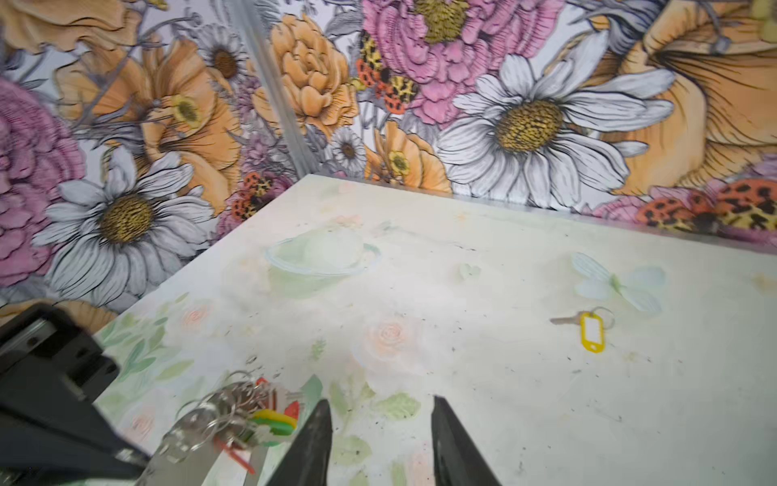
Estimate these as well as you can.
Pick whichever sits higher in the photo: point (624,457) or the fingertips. The fingertips.
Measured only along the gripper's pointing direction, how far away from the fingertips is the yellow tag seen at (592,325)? 201 mm.
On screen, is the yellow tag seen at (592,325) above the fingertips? Yes.
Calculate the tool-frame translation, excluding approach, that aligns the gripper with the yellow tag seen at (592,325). Right by 266 mm, then down by 134 mm.
